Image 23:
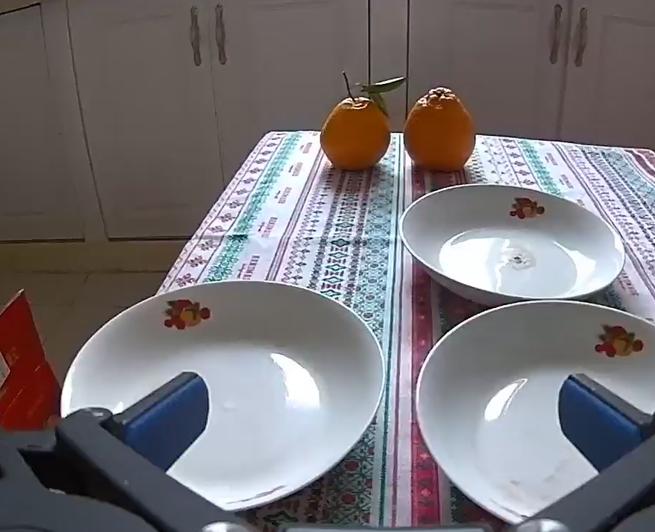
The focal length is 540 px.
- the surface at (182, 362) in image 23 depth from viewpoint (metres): 0.34
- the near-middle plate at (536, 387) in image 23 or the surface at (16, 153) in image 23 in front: near-middle plate at (536, 387) in image 23
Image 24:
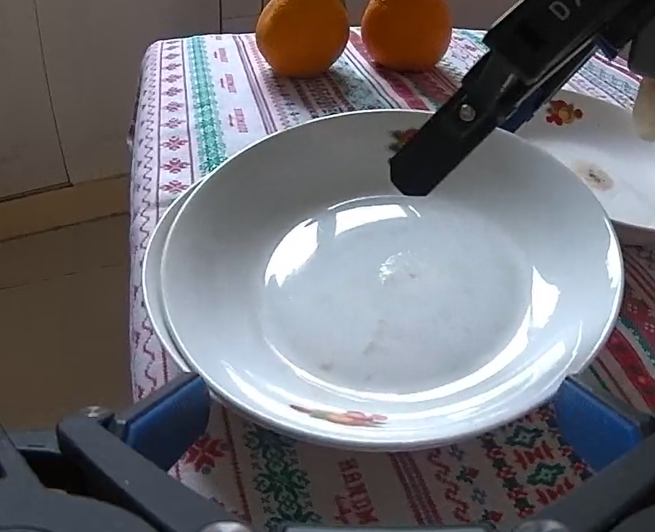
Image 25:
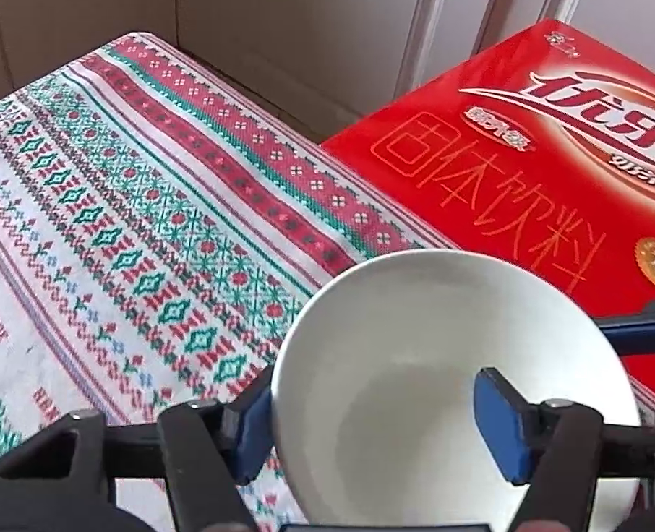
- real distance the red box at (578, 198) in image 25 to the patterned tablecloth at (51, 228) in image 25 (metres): 0.29
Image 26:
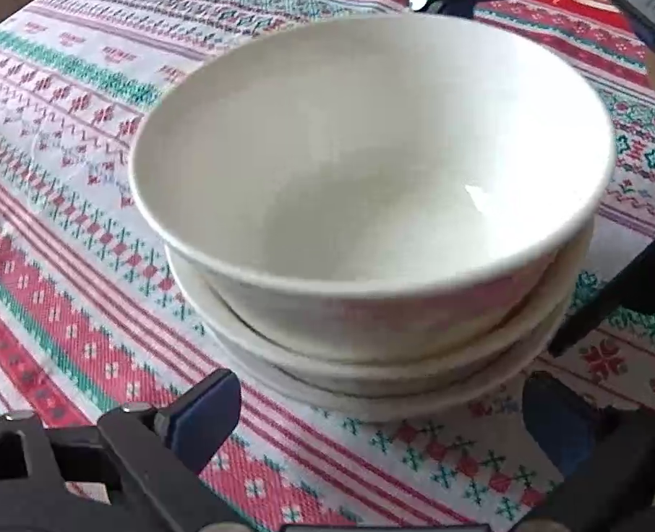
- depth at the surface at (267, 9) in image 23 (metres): 1.11
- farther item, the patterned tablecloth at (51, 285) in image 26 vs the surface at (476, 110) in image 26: patterned tablecloth at (51, 285) in image 26
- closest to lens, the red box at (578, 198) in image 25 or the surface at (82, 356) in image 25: surface at (82, 356) in image 25
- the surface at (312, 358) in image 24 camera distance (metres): 0.19
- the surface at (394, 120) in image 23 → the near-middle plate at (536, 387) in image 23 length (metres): 1.02
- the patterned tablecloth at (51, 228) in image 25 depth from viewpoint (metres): 0.23
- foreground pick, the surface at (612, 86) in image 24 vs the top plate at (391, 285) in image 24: top plate at (391, 285) in image 24
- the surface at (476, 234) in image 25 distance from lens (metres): 0.27
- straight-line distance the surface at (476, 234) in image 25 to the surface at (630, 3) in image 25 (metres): 0.42
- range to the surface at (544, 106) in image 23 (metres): 1.18
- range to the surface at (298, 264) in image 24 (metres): 0.21
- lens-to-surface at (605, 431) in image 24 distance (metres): 0.10
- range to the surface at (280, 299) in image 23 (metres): 0.36
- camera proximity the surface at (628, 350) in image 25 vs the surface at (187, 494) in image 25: surface at (187, 494) in image 25
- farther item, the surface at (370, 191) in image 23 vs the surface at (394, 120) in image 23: surface at (394, 120) in image 23
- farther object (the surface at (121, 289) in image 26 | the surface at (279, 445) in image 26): surface at (121, 289) in image 26
